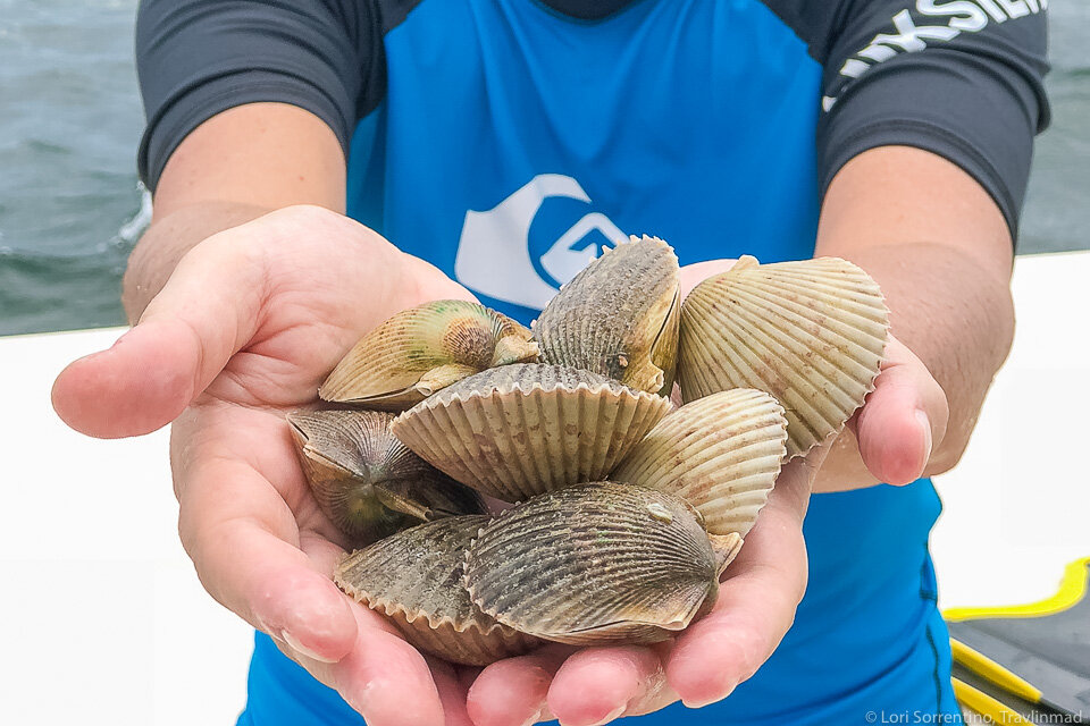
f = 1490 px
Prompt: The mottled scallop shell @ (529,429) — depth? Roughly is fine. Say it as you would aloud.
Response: three hundred thirty-two millimetres

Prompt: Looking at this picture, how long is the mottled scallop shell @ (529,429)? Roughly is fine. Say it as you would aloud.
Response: sixty-one millimetres

